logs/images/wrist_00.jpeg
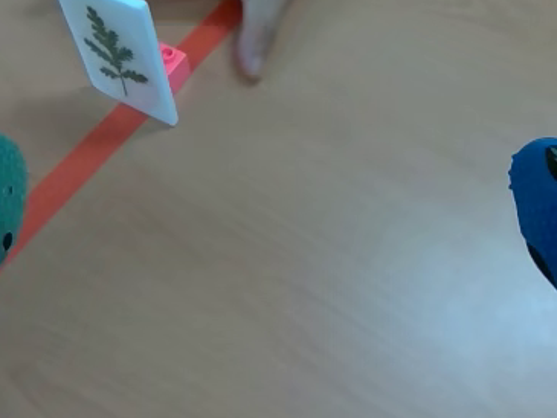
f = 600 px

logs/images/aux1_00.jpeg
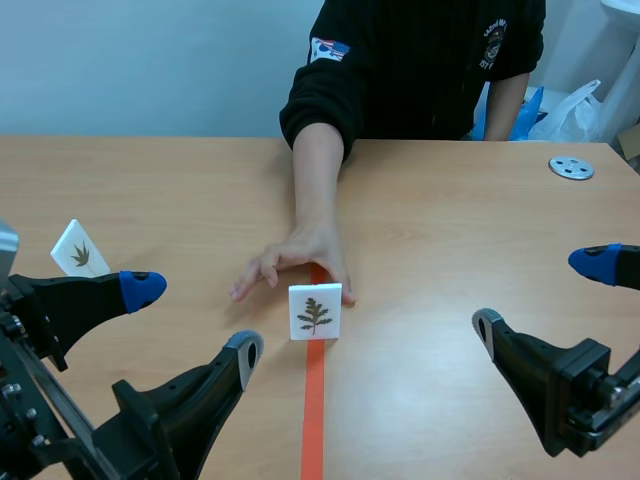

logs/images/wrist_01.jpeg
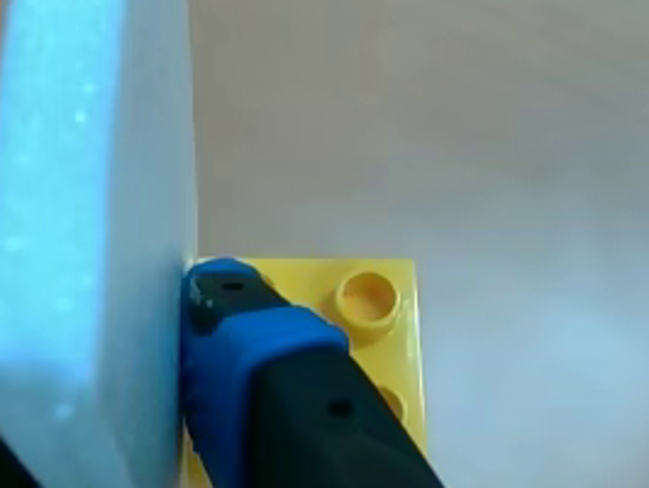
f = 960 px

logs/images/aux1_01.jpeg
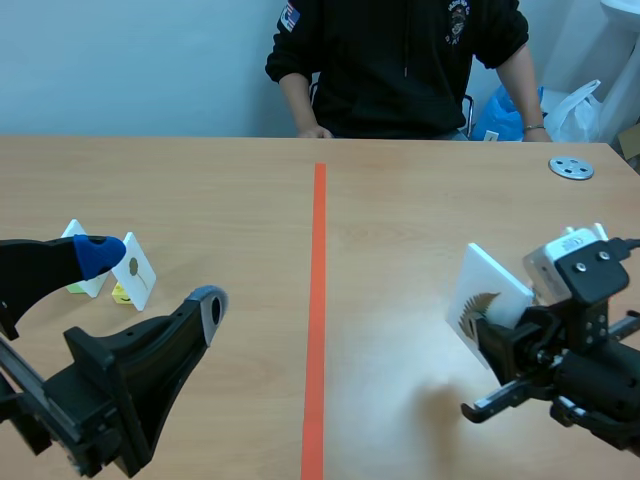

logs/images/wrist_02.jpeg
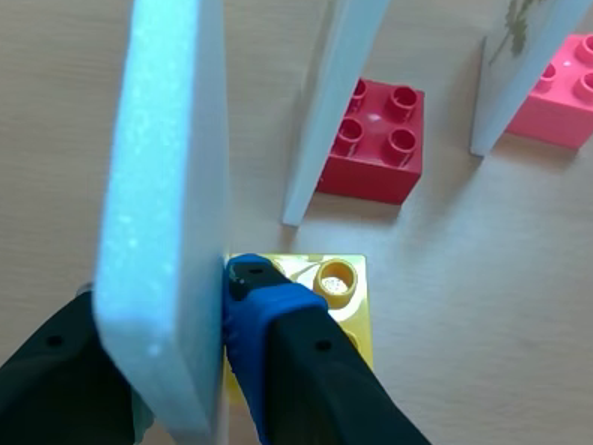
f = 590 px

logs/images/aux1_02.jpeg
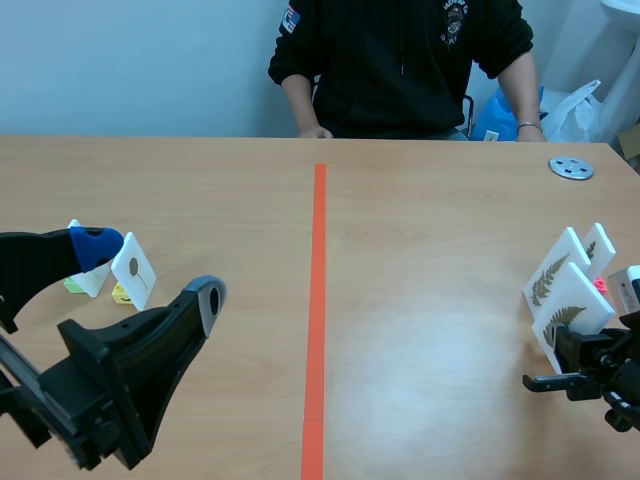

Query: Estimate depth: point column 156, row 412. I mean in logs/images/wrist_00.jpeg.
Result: Depth: 287 mm.
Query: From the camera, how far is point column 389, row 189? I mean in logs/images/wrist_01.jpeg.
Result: 256 mm from the camera.
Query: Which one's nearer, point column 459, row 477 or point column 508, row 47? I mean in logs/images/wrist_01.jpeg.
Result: Point column 459, row 477, by the look of it.
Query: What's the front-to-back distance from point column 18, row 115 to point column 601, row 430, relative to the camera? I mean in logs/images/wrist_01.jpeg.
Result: by 169 mm
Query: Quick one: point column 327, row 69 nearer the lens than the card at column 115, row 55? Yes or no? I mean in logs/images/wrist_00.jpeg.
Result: No.
